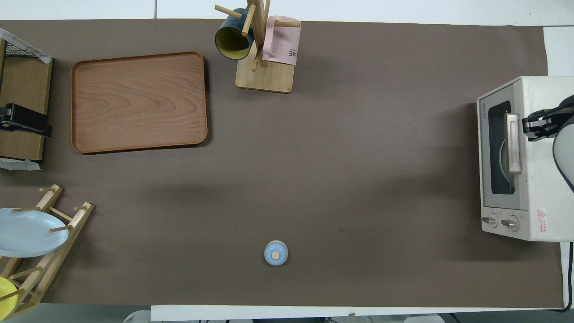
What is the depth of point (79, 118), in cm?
85.3
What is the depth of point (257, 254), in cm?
83.3
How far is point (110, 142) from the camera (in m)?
0.846
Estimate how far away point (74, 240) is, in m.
0.822
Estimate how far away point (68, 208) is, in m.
0.831
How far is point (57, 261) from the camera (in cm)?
81.0
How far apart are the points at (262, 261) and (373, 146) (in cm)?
43.9
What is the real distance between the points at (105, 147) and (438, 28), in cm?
99.6
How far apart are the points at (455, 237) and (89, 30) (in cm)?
118.6
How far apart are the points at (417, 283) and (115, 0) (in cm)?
116.3
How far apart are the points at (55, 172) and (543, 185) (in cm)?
119.7
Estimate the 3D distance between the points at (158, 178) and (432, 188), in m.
0.755
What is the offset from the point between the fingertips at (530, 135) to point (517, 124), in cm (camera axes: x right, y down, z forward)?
1.0, -2.8, 5.0
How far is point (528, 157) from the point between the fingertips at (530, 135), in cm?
6.1
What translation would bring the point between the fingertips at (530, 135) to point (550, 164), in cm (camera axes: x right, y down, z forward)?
6.7, 5.9, 3.0
